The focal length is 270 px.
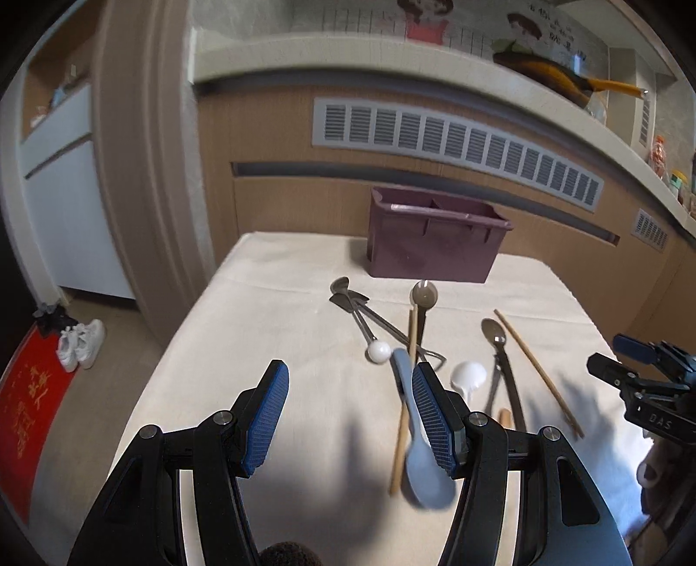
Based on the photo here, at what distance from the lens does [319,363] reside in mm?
240

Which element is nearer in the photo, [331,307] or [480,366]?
[480,366]

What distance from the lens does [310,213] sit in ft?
1.435

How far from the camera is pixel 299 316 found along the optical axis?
28.6cm

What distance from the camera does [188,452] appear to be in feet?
0.198

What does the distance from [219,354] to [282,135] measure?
32.9cm

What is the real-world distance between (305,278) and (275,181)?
0.624 feet

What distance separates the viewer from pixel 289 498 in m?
0.141

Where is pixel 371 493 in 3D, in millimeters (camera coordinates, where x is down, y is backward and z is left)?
(141, -151, -16)

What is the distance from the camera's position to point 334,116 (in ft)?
1.098

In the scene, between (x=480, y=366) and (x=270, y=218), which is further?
(x=270, y=218)

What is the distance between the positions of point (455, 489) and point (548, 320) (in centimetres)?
28.8

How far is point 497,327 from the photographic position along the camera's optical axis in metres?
0.295

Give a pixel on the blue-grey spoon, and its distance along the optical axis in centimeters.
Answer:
(418, 440), 18.3 centimeters

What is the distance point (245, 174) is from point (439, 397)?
17.72 inches

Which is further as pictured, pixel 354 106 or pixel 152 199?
pixel 354 106

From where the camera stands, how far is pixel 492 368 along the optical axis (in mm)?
244

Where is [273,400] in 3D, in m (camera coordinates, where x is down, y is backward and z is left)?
(0.041, -0.095, 0.029)
